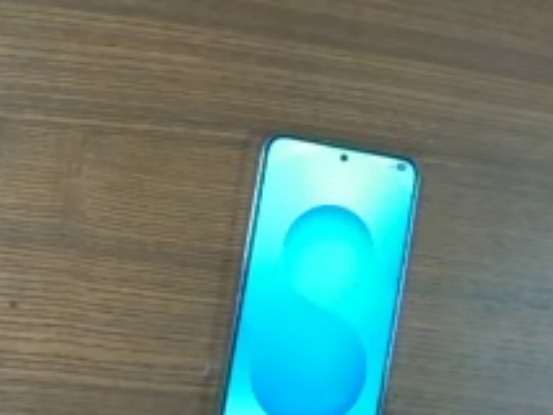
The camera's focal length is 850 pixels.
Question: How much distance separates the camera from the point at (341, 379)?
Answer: 36.7 cm

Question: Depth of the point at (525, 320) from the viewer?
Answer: 40.4 cm

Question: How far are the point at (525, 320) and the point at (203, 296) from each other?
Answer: 15.1 cm

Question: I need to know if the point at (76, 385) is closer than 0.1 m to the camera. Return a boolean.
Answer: False

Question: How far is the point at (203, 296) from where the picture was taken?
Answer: 35.6 cm

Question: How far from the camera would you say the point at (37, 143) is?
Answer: 33.3 cm

